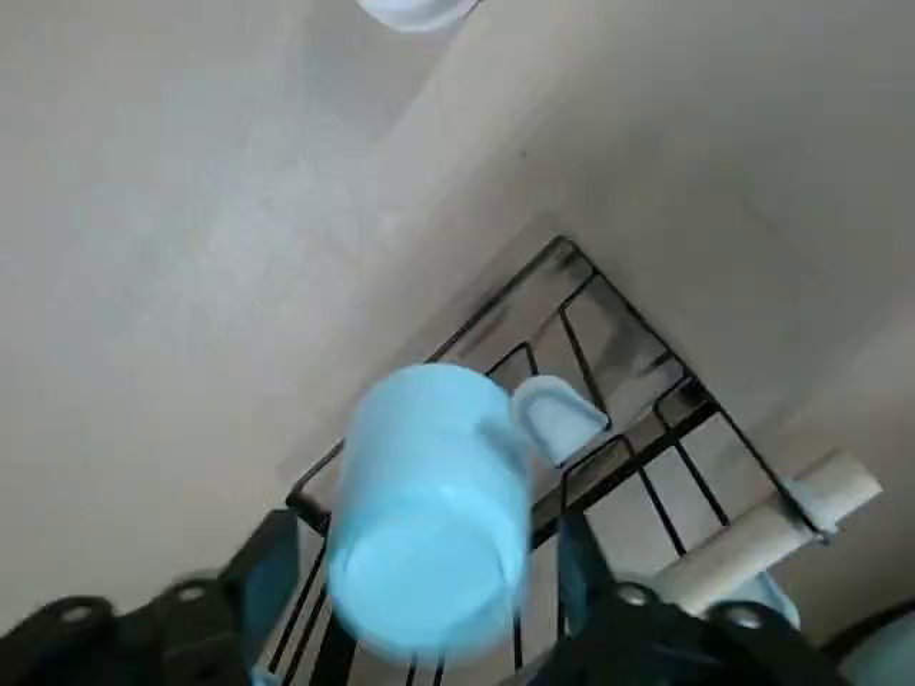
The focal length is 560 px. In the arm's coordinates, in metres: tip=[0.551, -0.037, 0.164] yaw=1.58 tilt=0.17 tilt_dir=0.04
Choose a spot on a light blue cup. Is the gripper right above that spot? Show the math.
Light blue cup: pixel (429, 499)
Spot straight below the gripper: (430, 530)
Offset right in the image ≈ 0.000 m
Offset up in the image ≈ 0.014 m
Image right, in the arm's axes = (cos(yaw), sin(yaw)) = (cos(1.58), sin(1.58)) = (-0.009, 1.000)
Image up, in the arm's axes = (-sin(yaw), cos(yaw)) = (-1.000, -0.009)
Move = offset right × image right + offset up × image up = 0.000 × (-0.009, 1.000) + 0.014 × (-1.000, -0.009) = (-0.014, 0.000) m
Target = tip + move = (0.551, -0.037) + (-0.014, 0.000) = (0.537, -0.037) m
Length of the move = √((-0.014)² + 0.000²) = 0.014 m
Lined up (within 0.02 m)? 0.014 < 0.02, so yes
